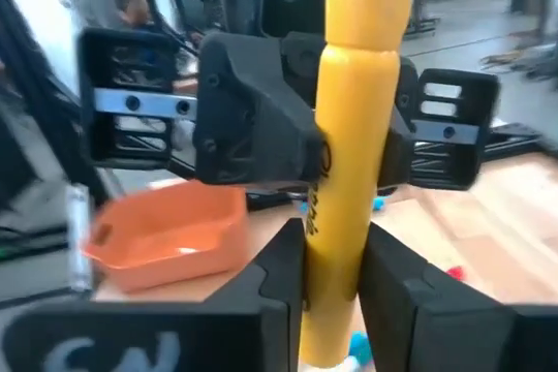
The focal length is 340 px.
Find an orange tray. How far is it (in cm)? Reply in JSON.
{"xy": [171, 233], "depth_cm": 53.1}
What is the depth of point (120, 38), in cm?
14.1
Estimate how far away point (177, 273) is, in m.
0.425
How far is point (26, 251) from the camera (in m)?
0.556
